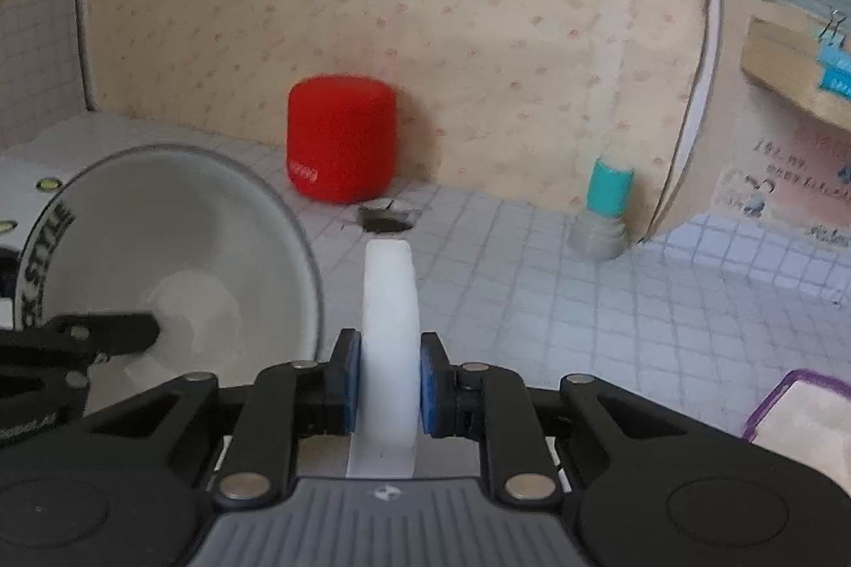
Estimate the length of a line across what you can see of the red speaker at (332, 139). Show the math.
Physical size ≈ 7.9 cm
Endpoints: (287, 139), (396, 139)
Size in pixels = 396 - 287 = 109 px
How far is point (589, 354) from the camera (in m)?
0.23
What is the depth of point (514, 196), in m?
0.37
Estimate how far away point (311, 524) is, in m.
0.05
